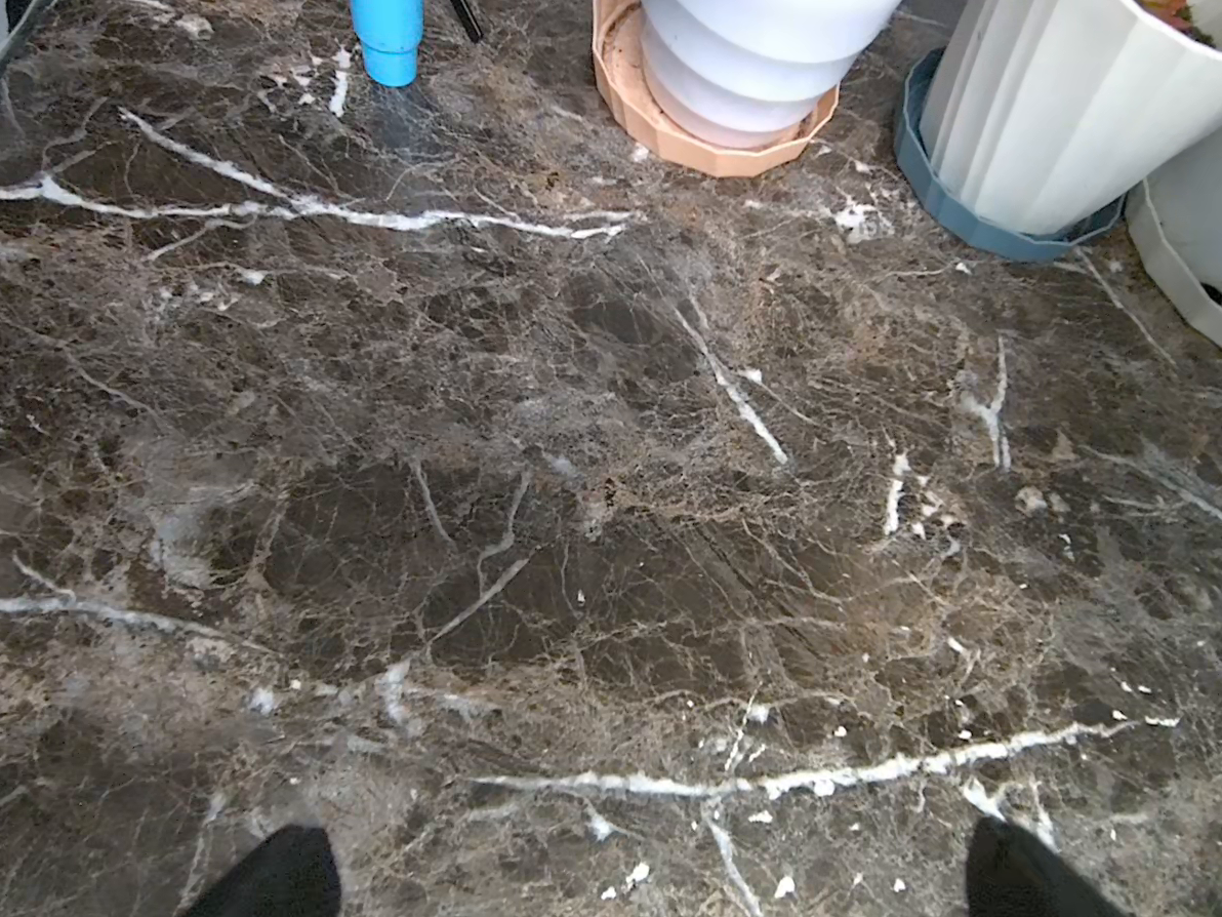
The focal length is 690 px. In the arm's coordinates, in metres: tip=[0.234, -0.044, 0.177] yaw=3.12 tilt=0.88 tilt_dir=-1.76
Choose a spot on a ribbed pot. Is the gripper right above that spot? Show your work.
Ribbed pot: pixel (1099, 79)
Spot straight below the gripper: (555, 805)
Offset right in the image: about 0.199 m
Offset up in the image: about 0.254 m
Image right, in the arm's axes = (cos(yaw), sin(yaw)) = (cos(3.12), sin(3.12)) = (-1.000, 0.022)
Image up, in the arm's axes = (-sin(yaw), cos(yaw)) = (-0.022, -1.000)
Move = offset right * image right + offset up * image up = 0.199 * (-1.000, 0.022) + 0.254 * (-0.022, -1.000) = (-0.205, -0.250) m
Goal = tip + move = (0.234, -0.044) + (-0.205, -0.250) = (0.029, -0.294) m
Distance to move = sqrt((-0.205)^2 + (-0.250)^2) = 0.323 m
Lined up (within 0.02 m)? 0.323 >= 0.02, so no
